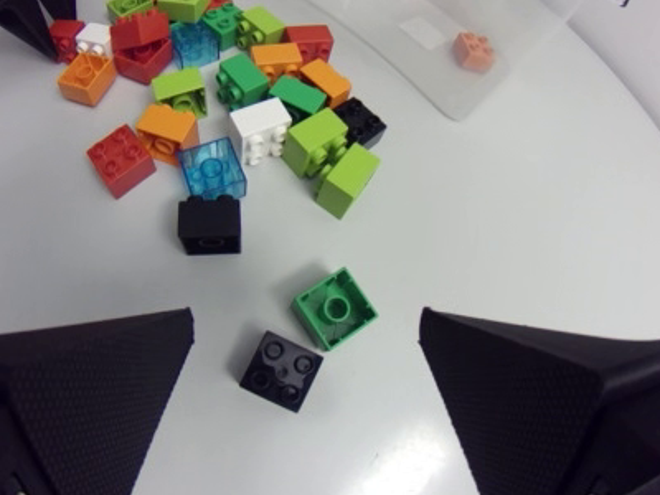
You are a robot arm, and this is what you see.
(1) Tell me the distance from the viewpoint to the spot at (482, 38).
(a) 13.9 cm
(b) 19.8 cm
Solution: b
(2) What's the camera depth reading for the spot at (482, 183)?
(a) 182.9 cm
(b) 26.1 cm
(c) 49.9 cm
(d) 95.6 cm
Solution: b
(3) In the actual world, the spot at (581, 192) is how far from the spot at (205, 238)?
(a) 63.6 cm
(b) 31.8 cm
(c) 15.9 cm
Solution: b
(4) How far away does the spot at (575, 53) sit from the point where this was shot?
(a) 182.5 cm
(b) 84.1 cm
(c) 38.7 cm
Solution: c
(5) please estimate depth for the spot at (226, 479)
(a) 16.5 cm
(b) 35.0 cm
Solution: a
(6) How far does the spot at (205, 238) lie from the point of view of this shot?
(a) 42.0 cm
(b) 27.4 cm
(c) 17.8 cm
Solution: c
